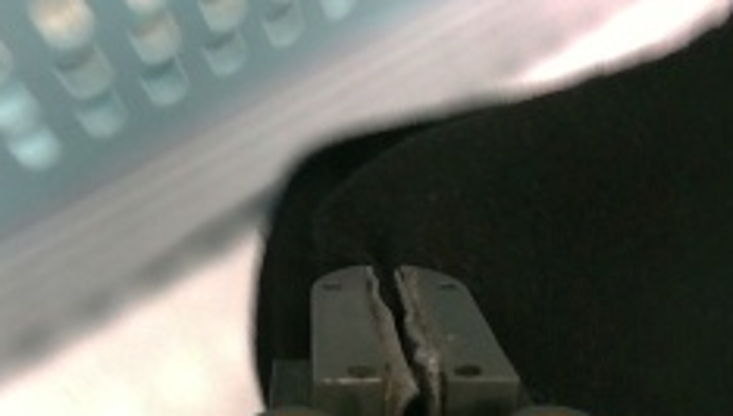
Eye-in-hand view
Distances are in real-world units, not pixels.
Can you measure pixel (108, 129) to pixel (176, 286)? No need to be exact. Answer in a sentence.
It comes to 4 centimetres.

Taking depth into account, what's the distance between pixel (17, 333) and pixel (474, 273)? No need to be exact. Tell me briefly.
Straight line: 10 centimetres.

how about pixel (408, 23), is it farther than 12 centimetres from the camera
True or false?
true

